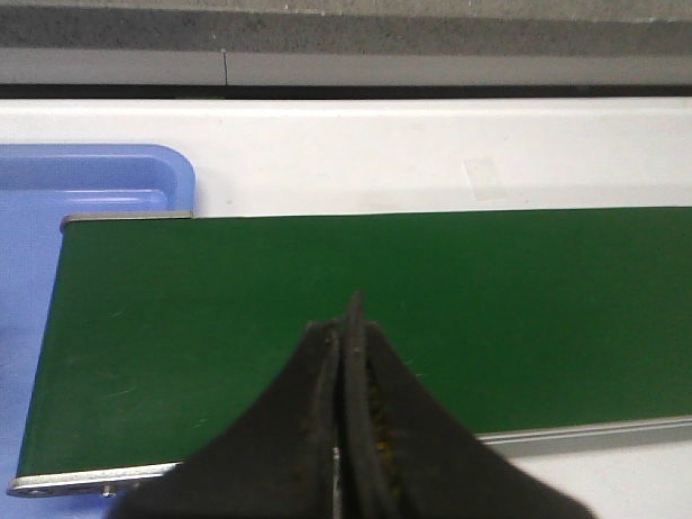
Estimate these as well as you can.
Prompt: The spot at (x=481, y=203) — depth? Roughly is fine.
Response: The camera is 0.47 m from the spot at (x=481, y=203).

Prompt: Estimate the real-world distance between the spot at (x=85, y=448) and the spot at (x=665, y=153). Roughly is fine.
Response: They're about 0.54 m apart.

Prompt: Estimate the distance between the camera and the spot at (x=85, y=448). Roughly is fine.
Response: Somewhere near 0.28 m.

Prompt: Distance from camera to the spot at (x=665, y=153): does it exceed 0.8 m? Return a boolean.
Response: false

